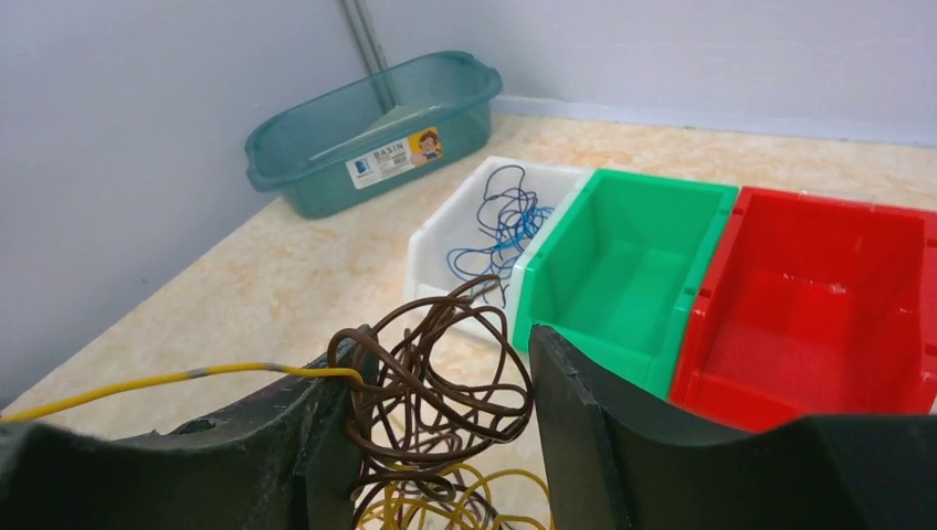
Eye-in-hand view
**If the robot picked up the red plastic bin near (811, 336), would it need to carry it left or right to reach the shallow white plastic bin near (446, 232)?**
left

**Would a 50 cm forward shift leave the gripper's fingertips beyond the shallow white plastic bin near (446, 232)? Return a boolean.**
true

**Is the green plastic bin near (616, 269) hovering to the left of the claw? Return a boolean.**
false

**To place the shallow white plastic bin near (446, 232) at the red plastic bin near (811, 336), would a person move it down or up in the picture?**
down

